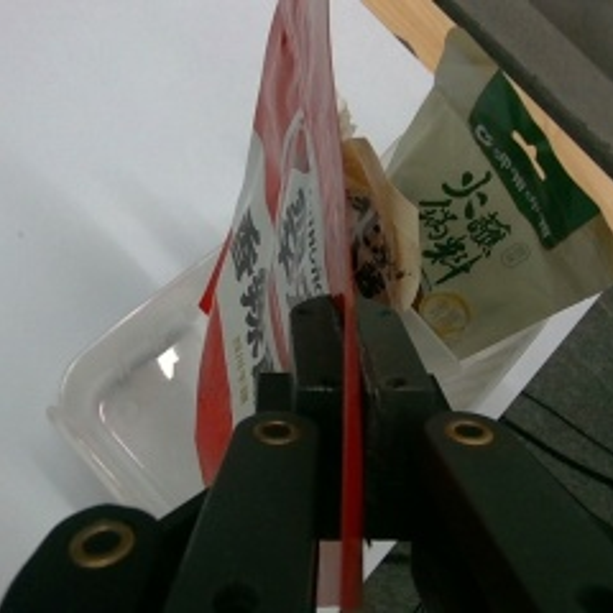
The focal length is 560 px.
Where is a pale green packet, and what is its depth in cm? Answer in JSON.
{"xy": [522, 251], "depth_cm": 26.9}
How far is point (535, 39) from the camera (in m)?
1.421
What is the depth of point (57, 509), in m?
0.279
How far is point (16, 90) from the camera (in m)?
0.353
